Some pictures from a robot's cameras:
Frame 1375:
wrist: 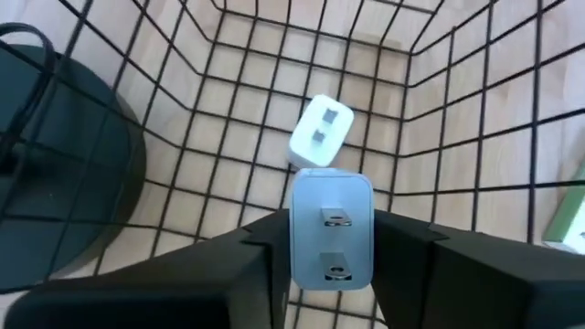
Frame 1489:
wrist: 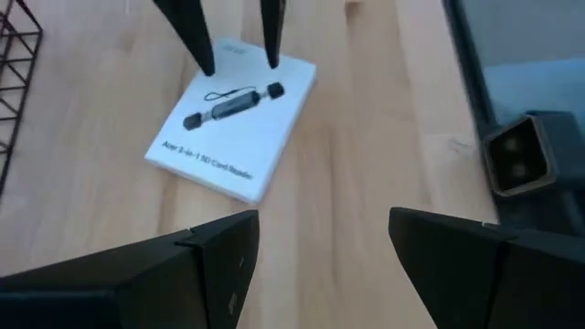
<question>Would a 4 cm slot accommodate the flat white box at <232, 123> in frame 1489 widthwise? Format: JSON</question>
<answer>{"result": false}</answer>
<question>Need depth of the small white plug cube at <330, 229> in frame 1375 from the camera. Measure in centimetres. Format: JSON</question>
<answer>{"result_cm": 8.7}</answer>
